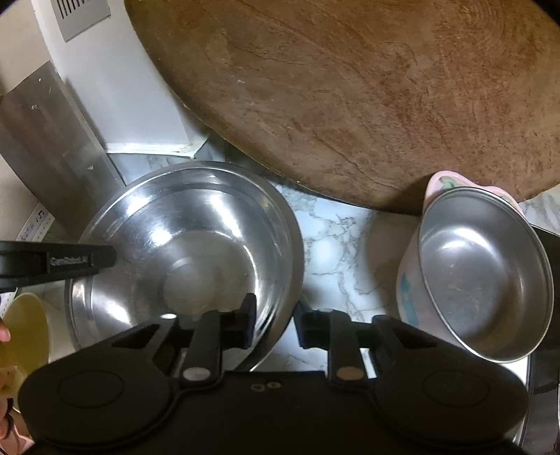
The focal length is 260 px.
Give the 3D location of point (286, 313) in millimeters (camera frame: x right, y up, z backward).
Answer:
(6, -38, -125)

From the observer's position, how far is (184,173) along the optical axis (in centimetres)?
18.5

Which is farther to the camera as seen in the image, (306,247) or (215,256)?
(306,247)

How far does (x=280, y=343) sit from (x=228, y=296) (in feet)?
0.17

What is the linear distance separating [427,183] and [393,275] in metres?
0.08

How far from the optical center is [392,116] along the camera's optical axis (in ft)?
0.47

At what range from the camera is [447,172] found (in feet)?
0.54

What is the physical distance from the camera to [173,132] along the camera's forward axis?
21.5 cm

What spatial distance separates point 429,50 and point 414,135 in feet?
0.21

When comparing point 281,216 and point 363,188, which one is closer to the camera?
point 281,216

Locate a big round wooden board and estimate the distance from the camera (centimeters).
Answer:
(368, 97), 13.7 centimeters

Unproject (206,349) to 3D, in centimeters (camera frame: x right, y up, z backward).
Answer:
(-1.9, -3.2, -6.7)

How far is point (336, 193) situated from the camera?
0.734ft

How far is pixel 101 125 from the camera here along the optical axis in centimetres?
22.1

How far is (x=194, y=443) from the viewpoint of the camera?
0.115 ft

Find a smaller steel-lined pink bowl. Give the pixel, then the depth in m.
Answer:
[480, 272], 0.156 m

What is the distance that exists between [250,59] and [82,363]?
0.540ft

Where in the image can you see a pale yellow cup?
[23, 336]

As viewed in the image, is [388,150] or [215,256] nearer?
[388,150]

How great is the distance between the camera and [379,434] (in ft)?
0.12
